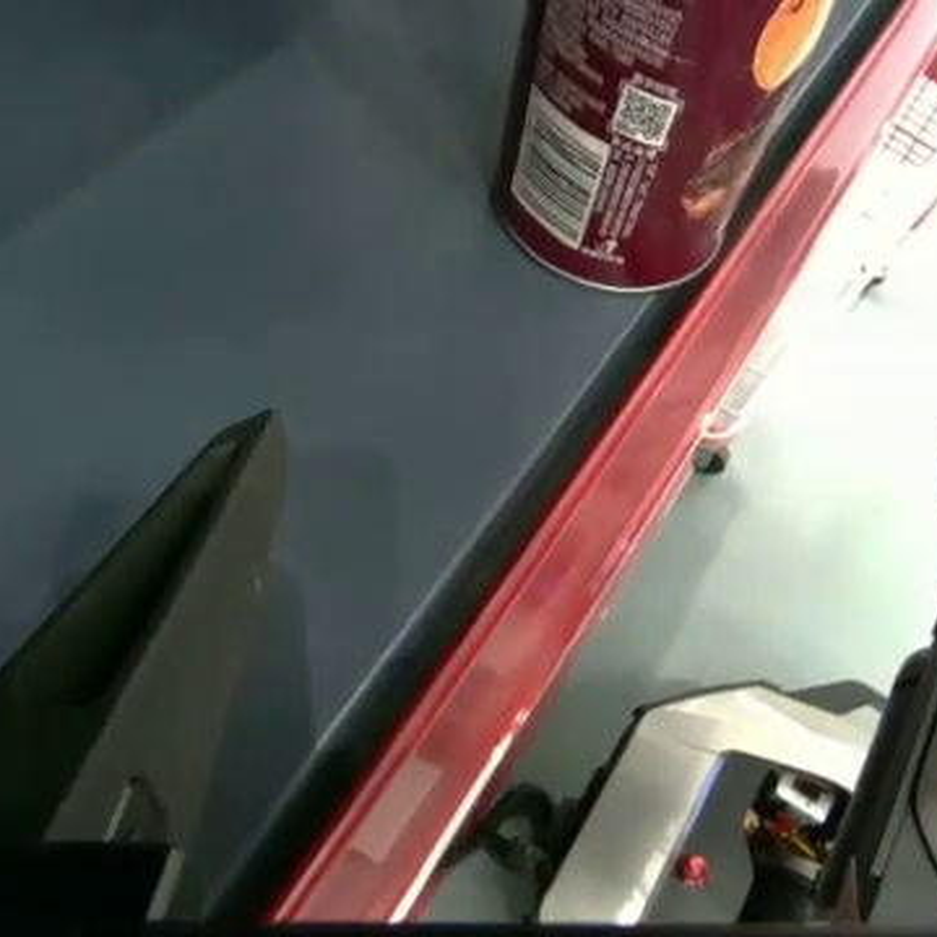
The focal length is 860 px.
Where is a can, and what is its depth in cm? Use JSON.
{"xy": [654, 79], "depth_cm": 17.2}
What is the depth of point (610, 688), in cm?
115.7
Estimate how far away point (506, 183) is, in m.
0.227
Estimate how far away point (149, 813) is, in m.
0.082
